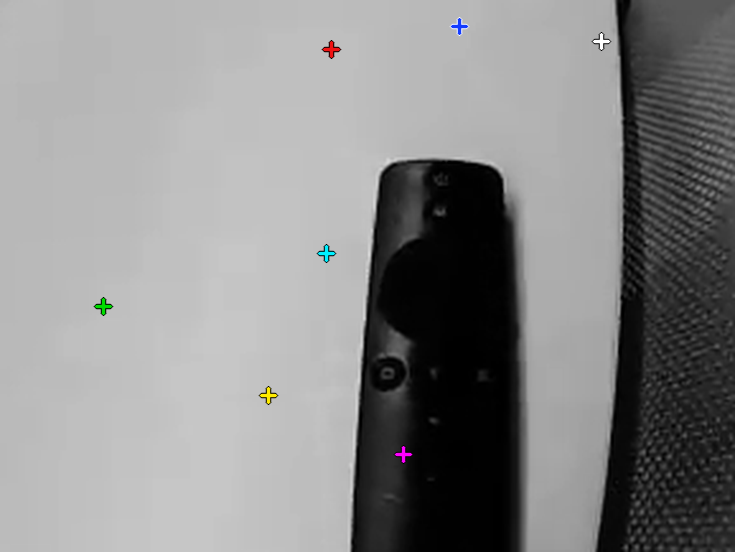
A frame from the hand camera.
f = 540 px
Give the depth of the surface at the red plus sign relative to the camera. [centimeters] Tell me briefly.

Depth: 21.1 centimeters.

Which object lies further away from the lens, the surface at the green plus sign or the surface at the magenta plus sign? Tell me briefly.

The surface at the green plus sign, it's more distant.

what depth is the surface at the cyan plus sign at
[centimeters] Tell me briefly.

Looks like 16.5 centimeters.

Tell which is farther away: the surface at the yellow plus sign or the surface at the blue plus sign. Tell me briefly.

Farther: the surface at the blue plus sign

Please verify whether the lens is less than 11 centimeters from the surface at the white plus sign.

no

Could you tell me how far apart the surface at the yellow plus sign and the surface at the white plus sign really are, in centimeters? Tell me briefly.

That's roughly 19.1 centimeters.

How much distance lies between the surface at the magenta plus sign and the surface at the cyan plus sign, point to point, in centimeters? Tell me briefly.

About 7.2 centimeters, straight-line.

